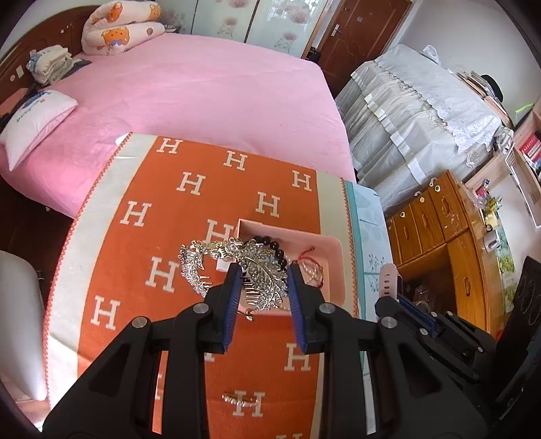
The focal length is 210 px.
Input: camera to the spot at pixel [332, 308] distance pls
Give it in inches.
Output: 3.0 in.
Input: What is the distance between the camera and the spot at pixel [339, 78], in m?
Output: 2.669 m.
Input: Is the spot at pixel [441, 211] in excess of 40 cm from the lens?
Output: Yes.
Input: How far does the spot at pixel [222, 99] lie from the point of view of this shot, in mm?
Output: 765 mm.
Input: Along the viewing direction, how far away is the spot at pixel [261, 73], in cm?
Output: 103.1 cm.
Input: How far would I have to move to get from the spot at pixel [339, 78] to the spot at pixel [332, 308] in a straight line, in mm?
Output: 3580 mm.
